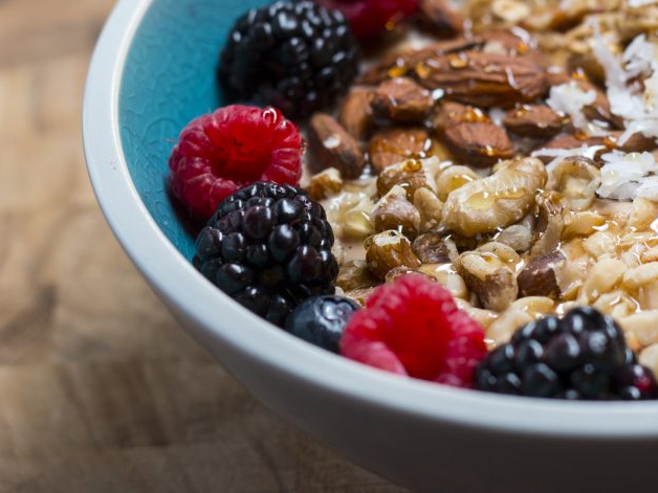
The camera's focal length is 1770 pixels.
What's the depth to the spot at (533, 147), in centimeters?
32cm.

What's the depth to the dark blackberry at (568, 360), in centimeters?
24cm.

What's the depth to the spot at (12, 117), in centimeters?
39cm.

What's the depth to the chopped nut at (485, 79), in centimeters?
32cm.

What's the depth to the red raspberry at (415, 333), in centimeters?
26cm.

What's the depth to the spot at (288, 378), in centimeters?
24cm.

